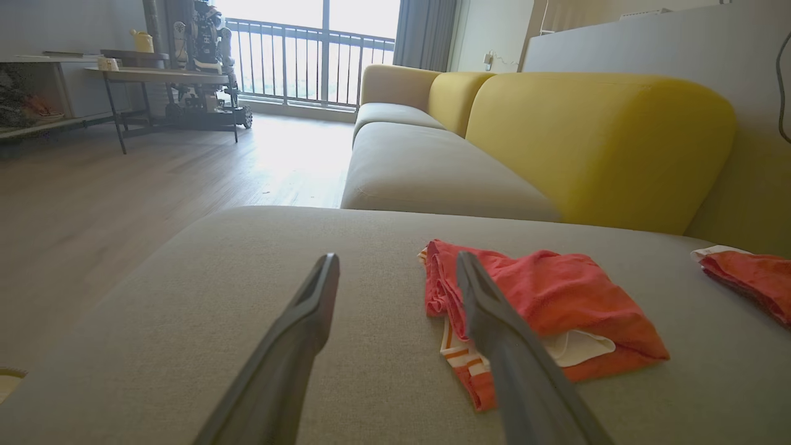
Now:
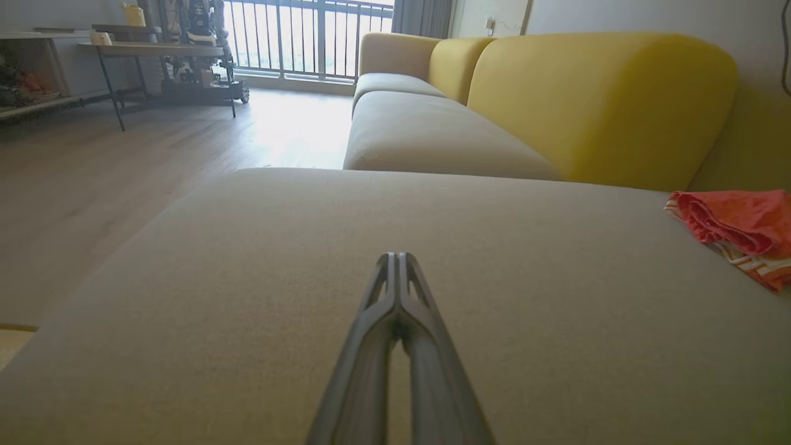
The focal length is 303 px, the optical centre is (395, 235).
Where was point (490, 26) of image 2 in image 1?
[489, 61]
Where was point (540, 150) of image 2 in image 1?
[539, 186]
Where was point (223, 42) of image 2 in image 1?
[228, 70]
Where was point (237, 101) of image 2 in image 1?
[240, 126]
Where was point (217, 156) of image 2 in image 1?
[217, 182]
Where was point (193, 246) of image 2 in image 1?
[179, 301]
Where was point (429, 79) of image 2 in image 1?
[428, 110]
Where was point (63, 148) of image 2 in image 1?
[63, 170]
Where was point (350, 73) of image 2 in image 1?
[351, 101]
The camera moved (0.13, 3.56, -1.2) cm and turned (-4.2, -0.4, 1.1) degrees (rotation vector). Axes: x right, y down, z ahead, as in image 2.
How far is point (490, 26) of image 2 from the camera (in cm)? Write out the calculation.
In image 1: (489, 61)
Lens distortion: small
With the camera's turn undone = (489, 61) rotated by (4.2, 0.4, -1.1) degrees = (492, 28)
Disparity in x = 492 - 490 = 2 px, too small to triangulate
Estimated depth: about 204.9 cm
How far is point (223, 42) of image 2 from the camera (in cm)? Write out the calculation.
In image 1: (228, 70)
Lens distortion: small
With the camera's turn undone = (228, 70) rotated by (4.2, 0.4, -1.1) degrees = (220, 44)
Disparity in x = 220 - 223 = -3 px, too small to triangulate
Estimated depth: about 237.1 cm
